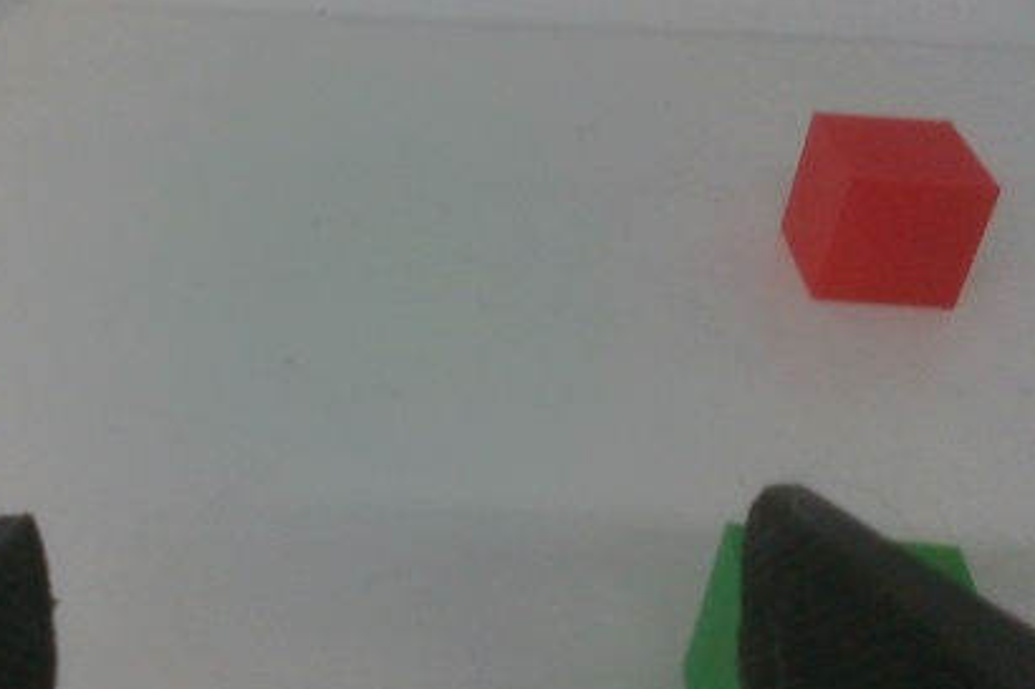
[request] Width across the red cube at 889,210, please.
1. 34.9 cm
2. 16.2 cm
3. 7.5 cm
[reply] 3
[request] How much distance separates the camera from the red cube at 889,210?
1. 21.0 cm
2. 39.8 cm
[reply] 2
